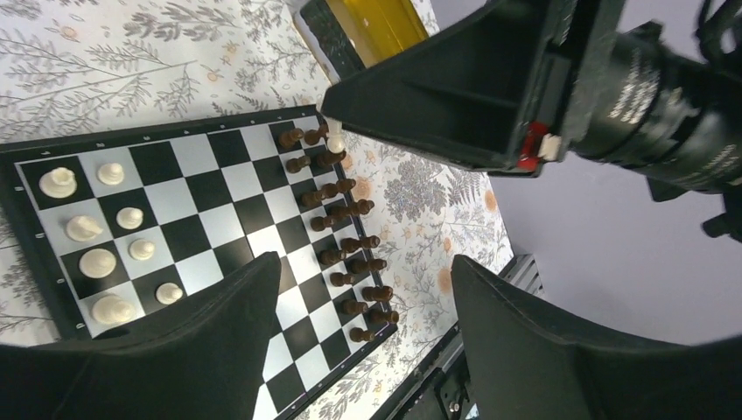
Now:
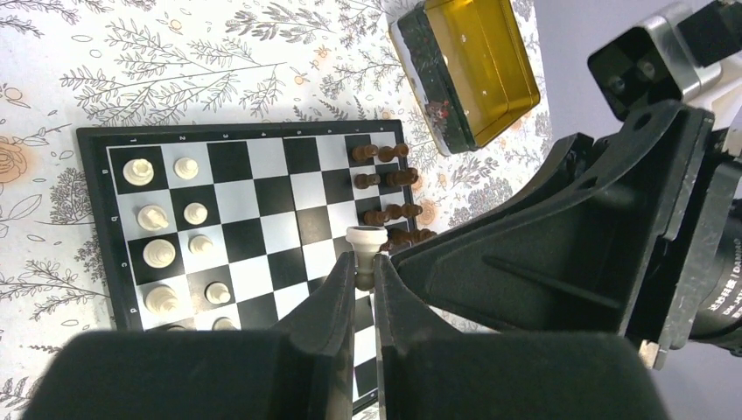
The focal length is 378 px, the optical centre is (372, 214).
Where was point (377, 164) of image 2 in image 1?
[305, 148]
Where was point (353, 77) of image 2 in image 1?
[266, 69]
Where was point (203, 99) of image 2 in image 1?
[115, 105]
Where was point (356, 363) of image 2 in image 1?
[321, 339]
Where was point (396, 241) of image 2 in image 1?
[337, 216]
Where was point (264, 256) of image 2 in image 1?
[210, 251]
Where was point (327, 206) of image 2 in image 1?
[264, 194]
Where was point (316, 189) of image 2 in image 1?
[250, 179]
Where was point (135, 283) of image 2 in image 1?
[76, 298]
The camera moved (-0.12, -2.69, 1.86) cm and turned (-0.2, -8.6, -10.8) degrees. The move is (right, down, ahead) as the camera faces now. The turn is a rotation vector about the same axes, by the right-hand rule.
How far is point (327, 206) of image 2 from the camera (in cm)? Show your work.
Same point in image 1: (264, 194)
Lens distortion: small
Corrected for the turn = (264, 194) rotated by (0.2, 8.6, 10.8) degrees = (328, 179)
Shift in y = 179 - 206 = -27 px
Pixels from centre = 179 - 214 = -35 px
Depth = (focal length * move down - pixels from centre * move ahead) / shift = (378 * (-2.69) - (-35) * 1.86) / (-27) = (-1016.82 - (-65.1)) / (-27) = -951.72 / (-27) = 35.2 cm
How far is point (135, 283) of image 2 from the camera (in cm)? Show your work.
Same point in image 1: (76, 298)
Lens distortion: small
Corrected for the turn = (76, 298) rotated by (0.2, 8.6, 10.8) degrees = (149, 242)
Shift in y = 242 - 283 = -41 px
Pixels from centre = 242 - 214 = 28 px
Depth = (focal length * move down - pixels from centre * move ahead) / shift = (378 * (-2.69) - 28 * 1.86) / (-41) = (-1016.82 - 52.08) / (-41) = -1068.9 / (-41) = 26.1 cm
